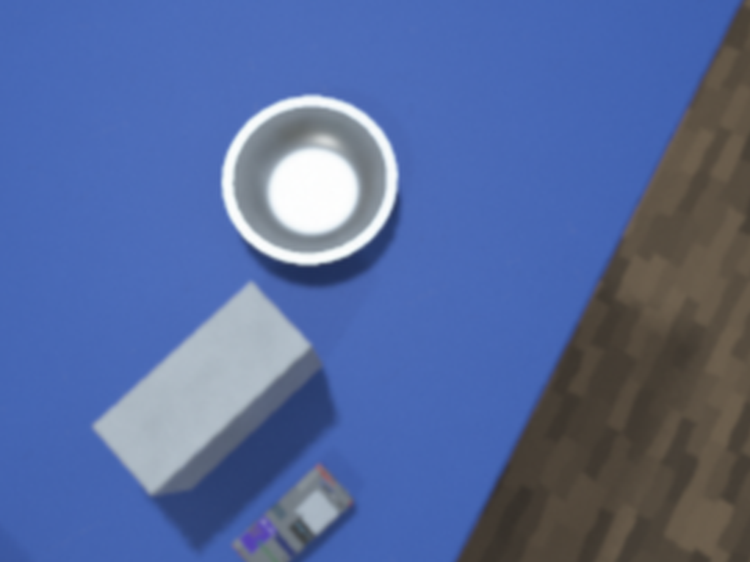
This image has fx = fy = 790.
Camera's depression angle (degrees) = 77
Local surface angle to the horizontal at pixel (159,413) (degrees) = 0
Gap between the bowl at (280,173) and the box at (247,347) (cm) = 2.4
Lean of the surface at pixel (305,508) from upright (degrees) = 90
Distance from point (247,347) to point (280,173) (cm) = 12.6
